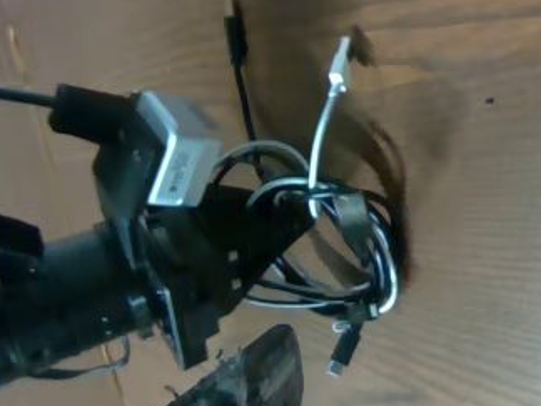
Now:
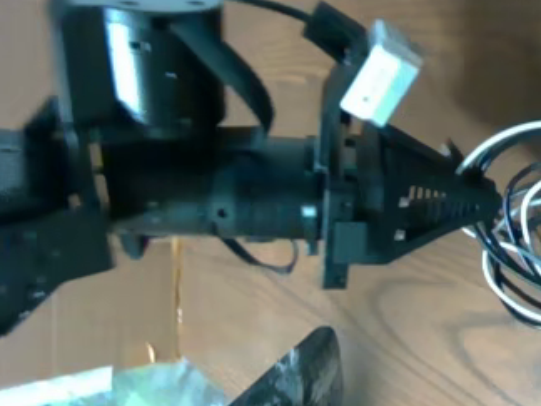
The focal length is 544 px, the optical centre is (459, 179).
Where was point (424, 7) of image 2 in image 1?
[225, 55]
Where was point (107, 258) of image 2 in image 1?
moved
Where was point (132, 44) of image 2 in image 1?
out of view
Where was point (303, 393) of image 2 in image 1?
on the gripper
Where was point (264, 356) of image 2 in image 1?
out of view
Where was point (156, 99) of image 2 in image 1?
out of view
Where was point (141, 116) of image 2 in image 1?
out of view
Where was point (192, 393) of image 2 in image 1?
out of view
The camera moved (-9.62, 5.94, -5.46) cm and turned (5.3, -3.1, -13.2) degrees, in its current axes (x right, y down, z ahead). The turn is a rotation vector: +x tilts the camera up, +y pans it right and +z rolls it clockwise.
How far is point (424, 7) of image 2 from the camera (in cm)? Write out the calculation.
Same point in image 1: (225, 55)
Lens distortion: small
Without the rotation = (225, 55) rotated by (-5.3, 3.1, 13.2) degrees = (290, 64)
Parallax in x = 290 - 424 = -134 px
Pixels from centre = 290 - 459 = -169 px
Depth = (focal length * move right - pixels from centre * move ahead) / parallax = (544 * (-9.62) - (-169) * (-5.46)) / (-134) = (-5233.28 - 922.74) / (-134) = -6156.02 / (-134) = 45.9 cm
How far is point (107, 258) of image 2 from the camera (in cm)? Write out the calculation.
Same point in image 1: it moved, so can't triangulate
Depth ~ 24.4 cm
